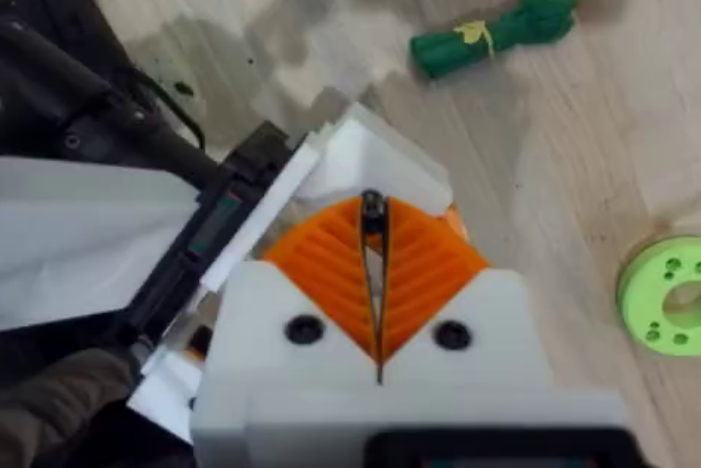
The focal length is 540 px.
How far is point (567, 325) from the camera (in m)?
0.415
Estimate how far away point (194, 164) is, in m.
0.217
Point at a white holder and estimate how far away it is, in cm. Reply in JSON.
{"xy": [381, 155], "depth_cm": 20.0}
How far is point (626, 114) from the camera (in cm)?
36.2
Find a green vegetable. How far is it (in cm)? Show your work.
Position in the image: (492, 33)
Edges: (412, 58), (576, 3)
Apparent size = √((576 - 412)² + (58 - 3)²) = 173 px
Actual size ≈ 10.3 cm
Depth = focal length × actual size / apparent size = 540 × 10.3 / 173 = 32.2 cm
